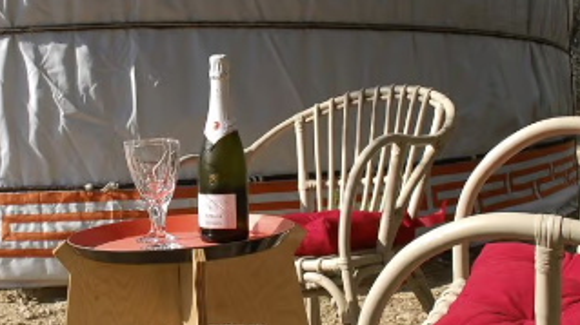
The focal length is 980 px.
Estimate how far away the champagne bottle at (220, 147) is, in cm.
155.6
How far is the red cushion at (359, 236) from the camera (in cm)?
203.3
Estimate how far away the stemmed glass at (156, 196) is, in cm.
157.8
